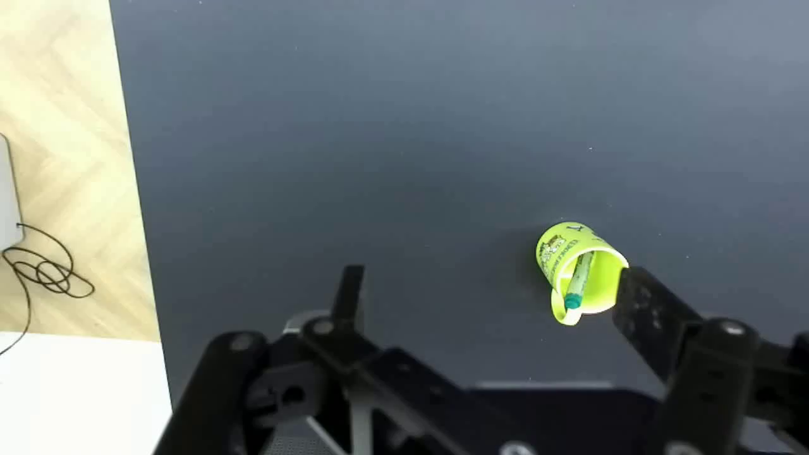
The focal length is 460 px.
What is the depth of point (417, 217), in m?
0.616
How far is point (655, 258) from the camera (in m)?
0.644
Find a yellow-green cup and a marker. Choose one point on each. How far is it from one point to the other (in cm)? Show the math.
Yellow-green cup: at (569, 241), depth ≈ 57.1 cm
Marker: at (577, 285), depth ≈ 55.1 cm
Gap across the image ≈ 5.2 cm
Depth gap = 57.1 − 55.1 = 2.0 cm
Straight-line distance = √(gap across the image² + depth gap²) = √(5.2² + 2.0²) = 5.6 cm
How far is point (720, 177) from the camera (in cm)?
60.6
